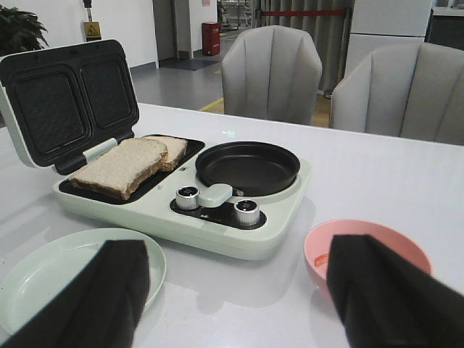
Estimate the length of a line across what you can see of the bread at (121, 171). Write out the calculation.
Real size ≈ 13.5 cm
Opposite edges: (92, 191), (164, 144)
Apparent size = sqrt((164 - 92)^2 + (191 - 144)^2) = 86 px
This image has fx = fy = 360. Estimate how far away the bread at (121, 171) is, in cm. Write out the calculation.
Distance = focal length * real size / apparent size = 360 * 13.5 / 86 = 56.5 cm
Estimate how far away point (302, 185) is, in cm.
53.2
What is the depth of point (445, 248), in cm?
49.4
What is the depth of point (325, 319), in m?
0.388
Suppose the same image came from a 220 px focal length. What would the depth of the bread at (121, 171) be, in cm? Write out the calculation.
Distance = focal length * real size / apparent size = 220 * 13.5 / 86 = 34.5 cm
